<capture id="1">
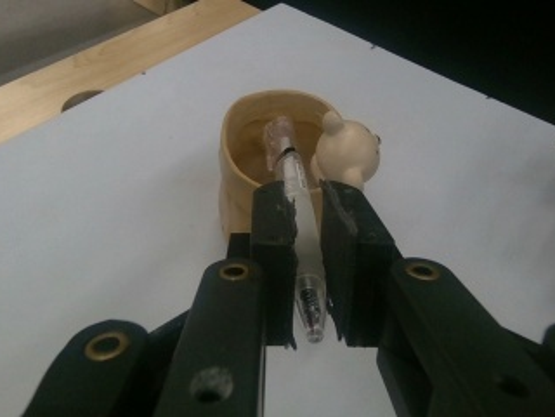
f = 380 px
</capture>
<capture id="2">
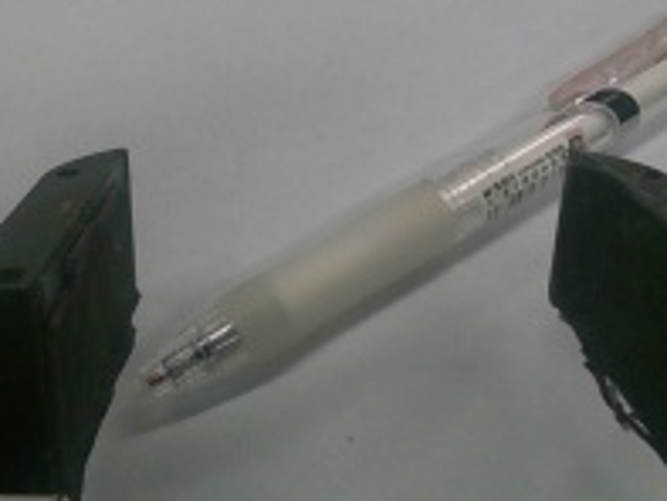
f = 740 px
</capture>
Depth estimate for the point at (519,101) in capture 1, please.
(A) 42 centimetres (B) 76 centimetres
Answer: A
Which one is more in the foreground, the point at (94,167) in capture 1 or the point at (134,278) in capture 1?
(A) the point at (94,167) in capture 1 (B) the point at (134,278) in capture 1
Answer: B
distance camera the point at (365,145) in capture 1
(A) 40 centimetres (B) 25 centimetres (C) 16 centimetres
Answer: C
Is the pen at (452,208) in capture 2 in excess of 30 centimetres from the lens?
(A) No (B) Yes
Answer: A
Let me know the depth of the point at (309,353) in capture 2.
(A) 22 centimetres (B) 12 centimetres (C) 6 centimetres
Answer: B
